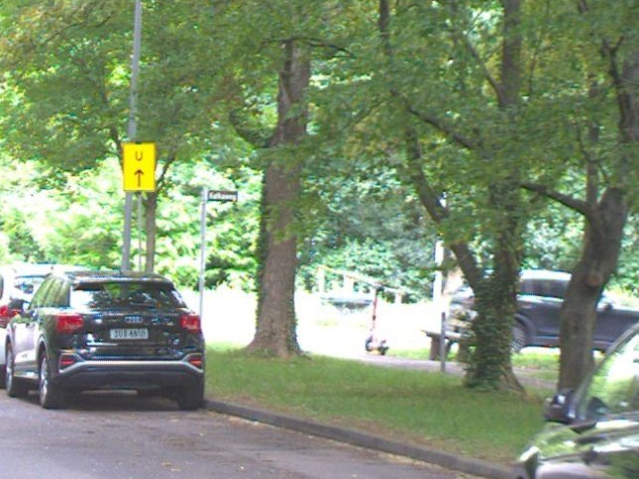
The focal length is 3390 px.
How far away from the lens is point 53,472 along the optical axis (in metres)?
25.6

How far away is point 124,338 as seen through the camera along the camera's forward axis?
36.6 m

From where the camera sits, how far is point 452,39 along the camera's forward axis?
38.2m

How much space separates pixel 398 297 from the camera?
70498 mm

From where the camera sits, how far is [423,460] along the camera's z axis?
1082 inches

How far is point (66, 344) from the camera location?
1445 inches
